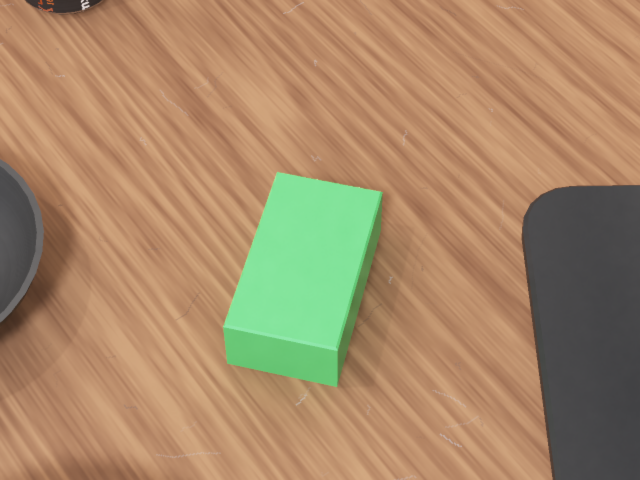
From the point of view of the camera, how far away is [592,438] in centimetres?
54.9

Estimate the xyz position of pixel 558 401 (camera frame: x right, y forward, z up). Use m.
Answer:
(0.099, 0.559, -0.067)

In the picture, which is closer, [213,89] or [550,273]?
[550,273]

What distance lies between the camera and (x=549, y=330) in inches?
22.82

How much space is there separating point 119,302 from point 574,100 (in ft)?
0.811

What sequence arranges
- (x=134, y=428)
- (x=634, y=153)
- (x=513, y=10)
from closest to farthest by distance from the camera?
(x=134, y=428)
(x=634, y=153)
(x=513, y=10)

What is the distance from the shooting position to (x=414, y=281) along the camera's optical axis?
608 mm

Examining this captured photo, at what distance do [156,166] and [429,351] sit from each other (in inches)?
6.44

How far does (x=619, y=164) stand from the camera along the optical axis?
2.126ft

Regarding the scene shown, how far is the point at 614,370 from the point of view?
0.568 meters

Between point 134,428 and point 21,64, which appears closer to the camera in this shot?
point 134,428

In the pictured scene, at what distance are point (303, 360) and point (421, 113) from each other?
0.164 metres

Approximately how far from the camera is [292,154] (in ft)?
2.141

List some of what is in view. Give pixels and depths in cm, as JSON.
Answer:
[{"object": "block", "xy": [304, 279], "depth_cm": 57.1}]

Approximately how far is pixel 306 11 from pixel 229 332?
0.726ft

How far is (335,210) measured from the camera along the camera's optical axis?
59.3cm

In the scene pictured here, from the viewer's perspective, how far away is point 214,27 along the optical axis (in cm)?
70.5

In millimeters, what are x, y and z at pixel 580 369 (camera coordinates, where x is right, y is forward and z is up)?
(109, 568, -54)
